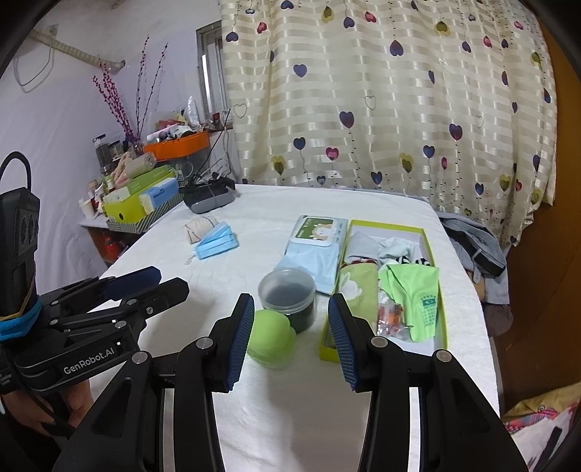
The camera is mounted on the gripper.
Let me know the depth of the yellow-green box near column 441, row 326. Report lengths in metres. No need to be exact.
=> That's 0.22 m.
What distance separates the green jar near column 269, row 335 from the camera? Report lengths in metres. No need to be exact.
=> It's 0.21 m away.
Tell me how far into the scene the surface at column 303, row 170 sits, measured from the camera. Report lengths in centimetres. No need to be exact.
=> Depth: 79 cm.
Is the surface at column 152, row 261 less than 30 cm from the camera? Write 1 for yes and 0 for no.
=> 0
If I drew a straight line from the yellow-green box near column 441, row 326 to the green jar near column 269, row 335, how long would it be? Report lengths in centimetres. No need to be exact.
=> I'd say 21 cm.
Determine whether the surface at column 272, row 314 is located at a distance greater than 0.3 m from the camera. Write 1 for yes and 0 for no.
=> 0
